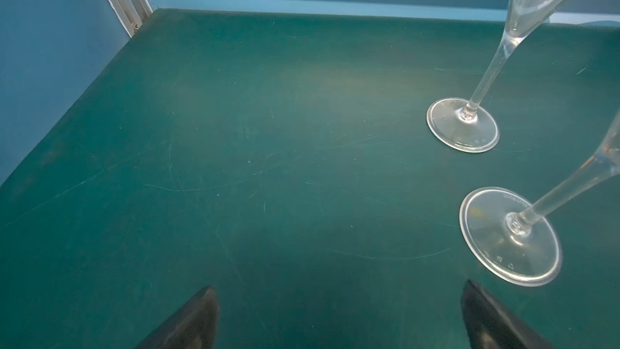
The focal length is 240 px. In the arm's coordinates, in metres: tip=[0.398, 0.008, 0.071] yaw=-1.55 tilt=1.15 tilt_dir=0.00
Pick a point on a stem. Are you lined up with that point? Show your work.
Stem: pixel (599, 168)
Going straight down, the gripper lands at: (328, 322)
Gap right in the image ≈ 0.129 m
Gap up in the image ≈ 0.050 m
Image right, in the arm's axes = (cos(yaw), sin(yaw)) = (cos(-1.55), sin(-1.55)) = (0.021, -1.000)
Image up, in the arm's axes = (-sin(yaw), cos(yaw)) = (1.000, 0.021)
Move = gap right × image right + gap up × image up = 0.129 × (0.021, -1.000) + 0.050 × (1.000, 0.021) = (0.053, -0.128) m
Target = tip + move = (0.398, 0.008) + (0.053, -0.128) = (0.451, -0.120) m
Distance to move = √(0.053² + (-0.128)²) = 0.139 m
Lined up (within 0.02 m)? 0.139 ≥ 0.02, so no
